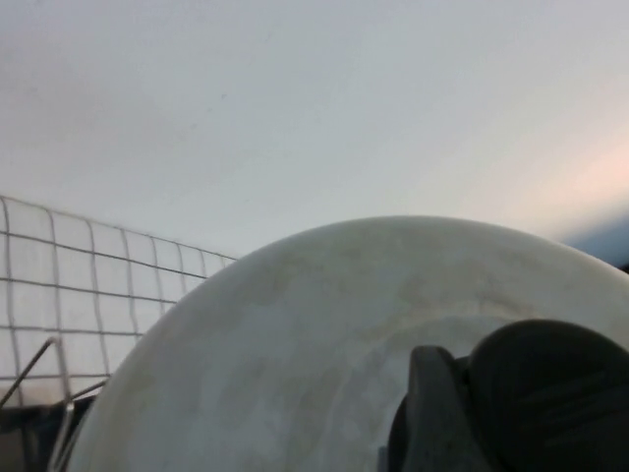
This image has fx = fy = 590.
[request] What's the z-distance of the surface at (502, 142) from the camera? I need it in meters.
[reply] 0.744
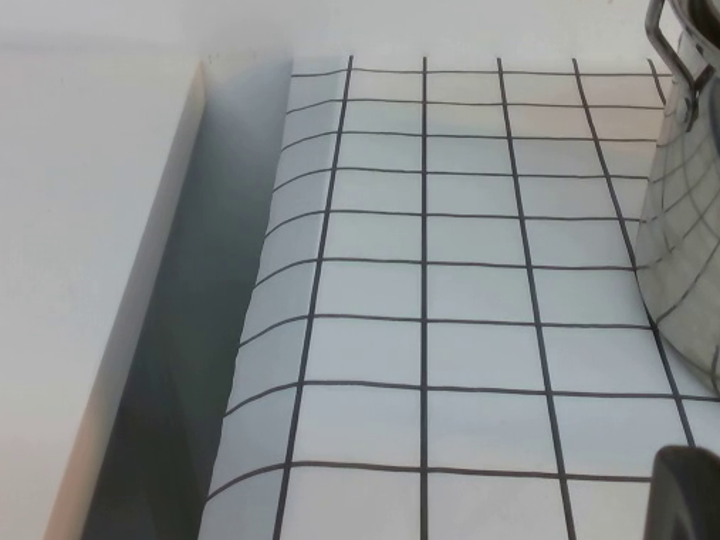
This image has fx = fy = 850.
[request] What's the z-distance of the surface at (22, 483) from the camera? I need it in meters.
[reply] 0.320
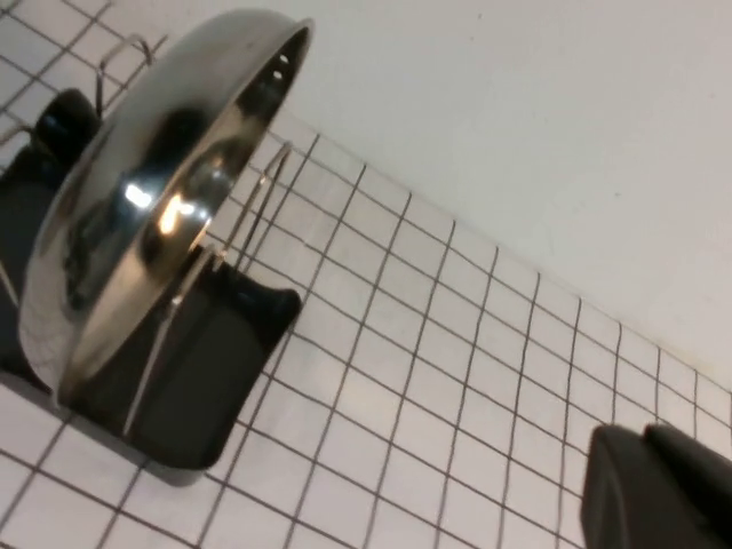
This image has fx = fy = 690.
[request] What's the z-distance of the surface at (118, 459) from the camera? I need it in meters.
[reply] 0.401
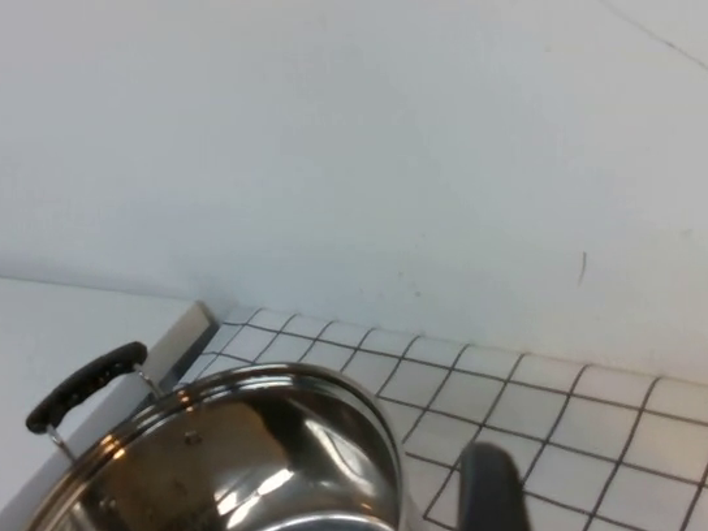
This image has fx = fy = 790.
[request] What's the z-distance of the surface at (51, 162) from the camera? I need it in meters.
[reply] 0.781
